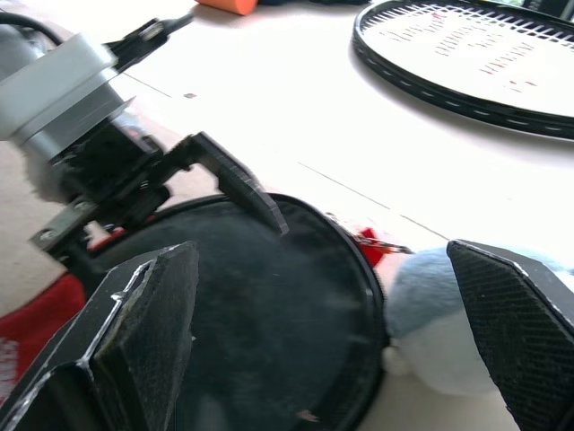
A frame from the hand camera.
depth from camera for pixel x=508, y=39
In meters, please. 0.379
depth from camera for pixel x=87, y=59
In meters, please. 0.125
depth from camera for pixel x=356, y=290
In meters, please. 0.181
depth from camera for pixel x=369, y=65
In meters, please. 0.357
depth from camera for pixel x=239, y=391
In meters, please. 0.159
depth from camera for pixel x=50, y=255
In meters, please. 0.157
